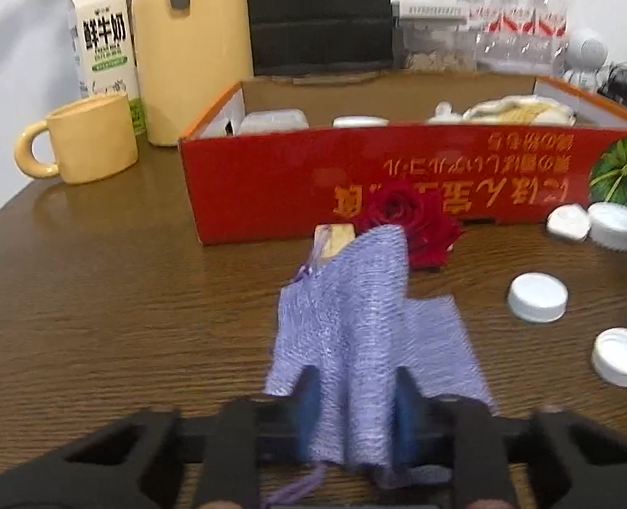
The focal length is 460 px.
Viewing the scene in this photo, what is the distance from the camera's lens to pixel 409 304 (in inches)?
8.14

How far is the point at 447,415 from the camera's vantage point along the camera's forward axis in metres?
0.10

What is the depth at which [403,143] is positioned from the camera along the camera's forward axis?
0.25m

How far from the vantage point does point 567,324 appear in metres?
0.20

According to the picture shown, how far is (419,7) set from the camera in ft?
1.71

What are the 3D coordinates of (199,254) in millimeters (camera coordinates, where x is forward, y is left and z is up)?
(282, 71, 0)

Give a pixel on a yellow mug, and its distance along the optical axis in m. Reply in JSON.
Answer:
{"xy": [82, 146], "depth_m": 0.420}

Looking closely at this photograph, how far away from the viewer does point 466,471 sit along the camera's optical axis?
69 mm

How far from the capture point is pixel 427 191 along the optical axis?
0.879 ft

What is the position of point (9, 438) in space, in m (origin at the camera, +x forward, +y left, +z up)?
(0.160, 0.137, -0.079)

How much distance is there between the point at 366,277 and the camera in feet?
0.54

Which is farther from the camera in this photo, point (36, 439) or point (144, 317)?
point (144, 317)

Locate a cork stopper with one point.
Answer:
(338, 236)

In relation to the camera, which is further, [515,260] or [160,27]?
[160,27]

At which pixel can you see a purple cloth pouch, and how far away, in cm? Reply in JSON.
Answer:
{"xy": [354, 310], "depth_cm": 15.7}

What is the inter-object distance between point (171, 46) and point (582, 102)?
1.374 ft

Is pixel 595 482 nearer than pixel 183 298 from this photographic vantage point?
Yes

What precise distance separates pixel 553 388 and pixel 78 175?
0.46m

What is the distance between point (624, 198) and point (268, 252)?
0.25 metres

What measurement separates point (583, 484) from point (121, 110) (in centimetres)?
48.9
